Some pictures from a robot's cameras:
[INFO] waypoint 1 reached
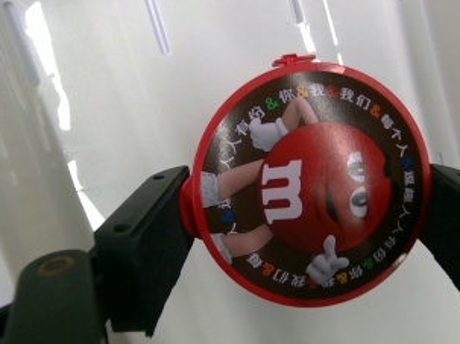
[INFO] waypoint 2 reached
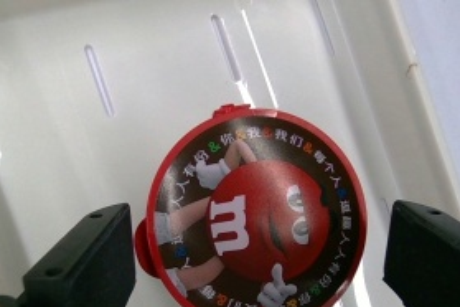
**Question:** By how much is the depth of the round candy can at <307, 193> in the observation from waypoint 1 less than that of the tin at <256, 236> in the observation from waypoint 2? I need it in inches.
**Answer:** 0.9 inches

